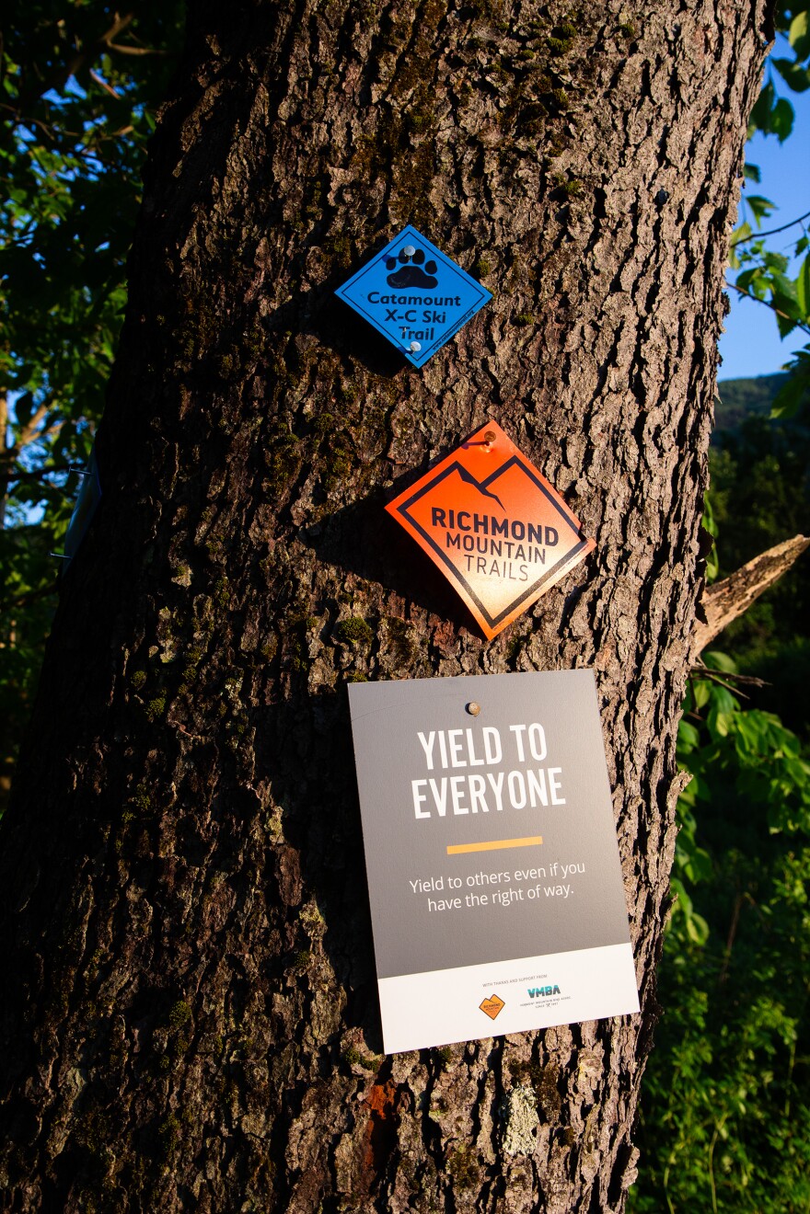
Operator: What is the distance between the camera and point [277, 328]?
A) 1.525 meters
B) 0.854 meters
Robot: B)
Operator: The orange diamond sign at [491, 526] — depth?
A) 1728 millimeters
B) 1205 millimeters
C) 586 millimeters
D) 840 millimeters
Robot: D)
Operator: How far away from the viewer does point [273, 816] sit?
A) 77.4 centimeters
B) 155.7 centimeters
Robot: A)
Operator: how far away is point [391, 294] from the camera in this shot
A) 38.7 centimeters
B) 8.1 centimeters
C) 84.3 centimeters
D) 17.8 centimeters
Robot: C)
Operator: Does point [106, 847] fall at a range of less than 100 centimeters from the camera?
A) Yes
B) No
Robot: A)
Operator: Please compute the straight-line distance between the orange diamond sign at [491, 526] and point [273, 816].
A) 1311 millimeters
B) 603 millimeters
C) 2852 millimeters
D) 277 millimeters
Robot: D)
